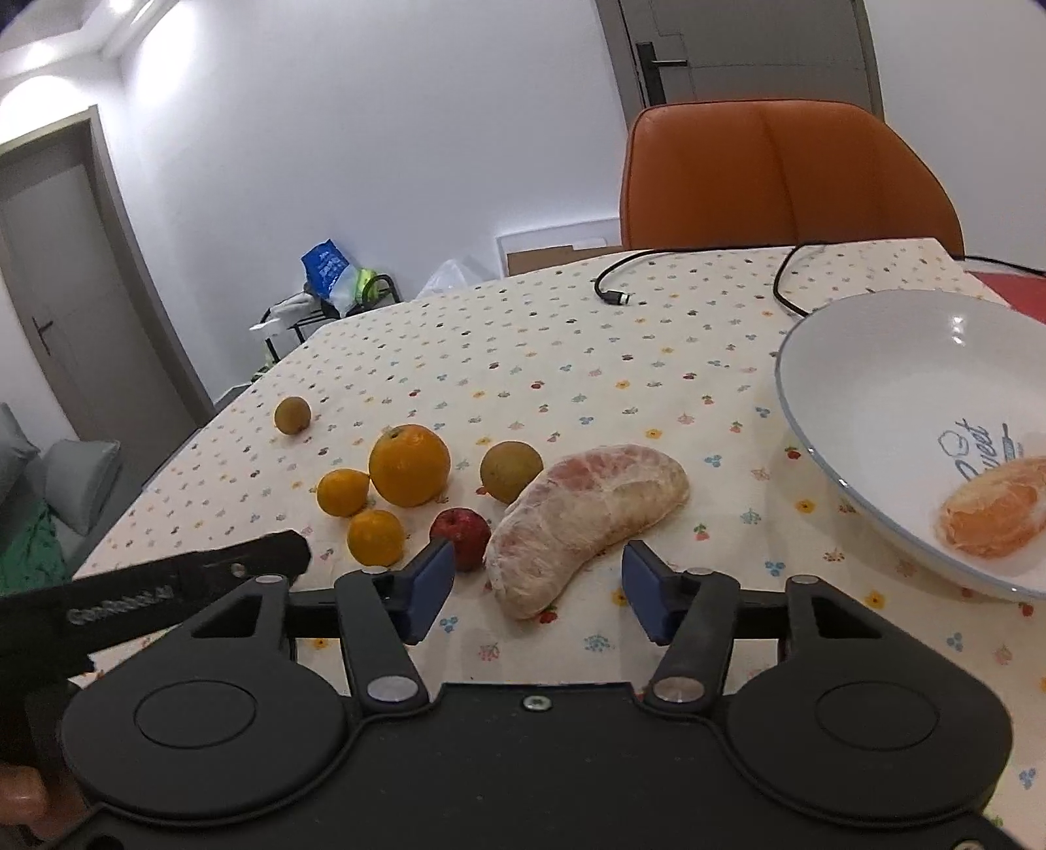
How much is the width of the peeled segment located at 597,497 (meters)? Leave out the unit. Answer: 0.038
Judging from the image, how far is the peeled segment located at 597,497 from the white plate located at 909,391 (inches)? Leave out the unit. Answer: 6.6
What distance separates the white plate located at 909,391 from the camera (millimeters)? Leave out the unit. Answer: 190
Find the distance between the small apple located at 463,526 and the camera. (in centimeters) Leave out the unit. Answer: 18.2
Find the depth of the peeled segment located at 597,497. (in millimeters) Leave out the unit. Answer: 182
